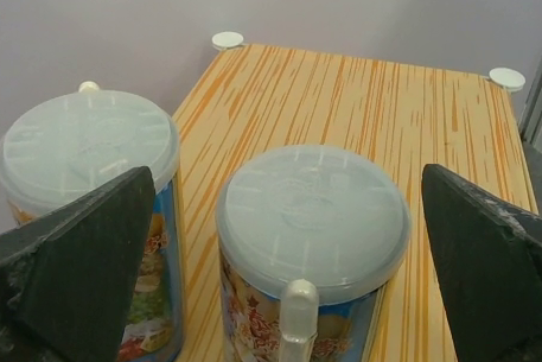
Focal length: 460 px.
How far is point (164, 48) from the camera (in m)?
0.549
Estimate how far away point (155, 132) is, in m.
0.181
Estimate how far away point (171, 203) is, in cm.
18.4
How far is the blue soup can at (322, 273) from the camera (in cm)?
15.2
